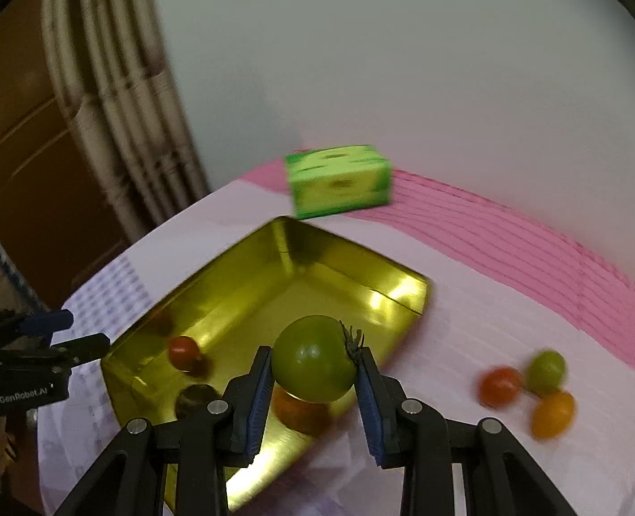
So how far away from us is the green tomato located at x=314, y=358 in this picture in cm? Roughly 9.1 cm.
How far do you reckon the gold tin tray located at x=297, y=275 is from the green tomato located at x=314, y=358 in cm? 19.4 cm
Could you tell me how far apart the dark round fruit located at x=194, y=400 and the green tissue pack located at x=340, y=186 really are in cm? They're about 28.2 cm apart.
